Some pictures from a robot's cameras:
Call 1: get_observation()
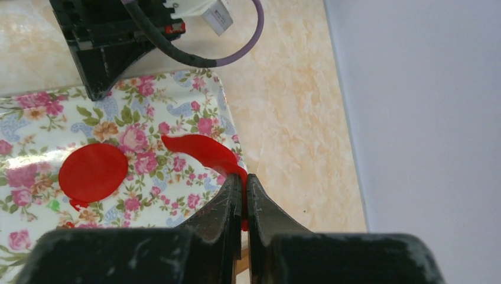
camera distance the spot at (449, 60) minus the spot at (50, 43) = 0.124 m
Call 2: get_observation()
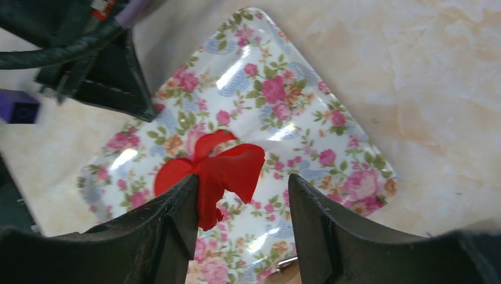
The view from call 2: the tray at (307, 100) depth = 0.231 m
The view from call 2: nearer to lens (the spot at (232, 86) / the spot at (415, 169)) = the spot at (415, 169)
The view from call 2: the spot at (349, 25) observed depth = 0.218 m
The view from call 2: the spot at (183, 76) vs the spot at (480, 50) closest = the spot at (480, 50)
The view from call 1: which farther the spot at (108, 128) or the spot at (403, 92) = the spot at (403, 92)
